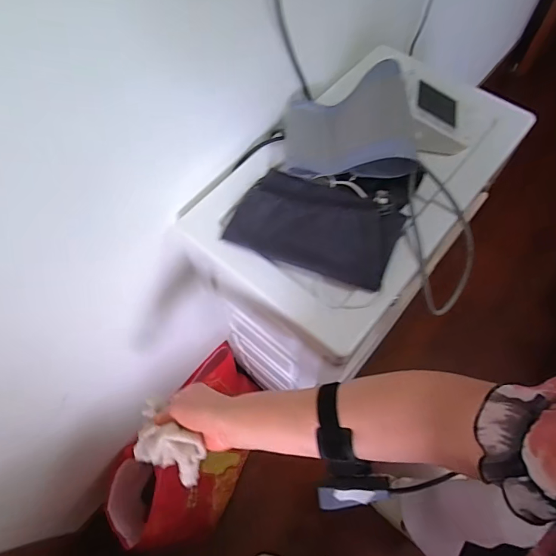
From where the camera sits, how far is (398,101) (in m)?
0.56

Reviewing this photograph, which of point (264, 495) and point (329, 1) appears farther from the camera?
point (264, 495)

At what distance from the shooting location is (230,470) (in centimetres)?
109.1

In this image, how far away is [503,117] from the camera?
0.63 meters

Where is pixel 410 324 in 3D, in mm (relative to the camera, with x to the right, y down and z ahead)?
(420, 149, 1277)

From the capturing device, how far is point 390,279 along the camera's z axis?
510mm

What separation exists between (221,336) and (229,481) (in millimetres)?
403

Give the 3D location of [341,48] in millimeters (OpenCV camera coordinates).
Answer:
(137, -497, 868)

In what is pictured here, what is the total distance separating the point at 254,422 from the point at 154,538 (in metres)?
0.64

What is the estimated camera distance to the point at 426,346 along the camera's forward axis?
1.31 meters

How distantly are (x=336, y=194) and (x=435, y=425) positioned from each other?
0.33 meters

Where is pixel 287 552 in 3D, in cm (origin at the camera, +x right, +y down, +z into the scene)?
(2.5, 72.9, 106.6)

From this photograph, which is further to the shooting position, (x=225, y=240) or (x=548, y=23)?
(x=548, y=23)

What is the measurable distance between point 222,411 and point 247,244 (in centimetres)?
21.3

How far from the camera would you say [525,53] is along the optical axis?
1722mm

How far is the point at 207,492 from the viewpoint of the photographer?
100.8 centimetres

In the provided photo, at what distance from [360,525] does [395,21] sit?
1198 mm

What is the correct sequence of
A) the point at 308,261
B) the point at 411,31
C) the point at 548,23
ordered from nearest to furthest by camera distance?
the point at 308,261 < the point at 411,31 < the point at 548,23

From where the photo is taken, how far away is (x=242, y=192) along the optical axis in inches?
22.74

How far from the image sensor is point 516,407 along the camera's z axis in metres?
0.25

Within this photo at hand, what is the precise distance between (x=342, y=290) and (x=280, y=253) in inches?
3.72

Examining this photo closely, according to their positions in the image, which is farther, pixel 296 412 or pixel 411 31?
pixel 411 31

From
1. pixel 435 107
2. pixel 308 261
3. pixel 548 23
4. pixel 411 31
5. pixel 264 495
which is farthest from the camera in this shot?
pixel 548 23
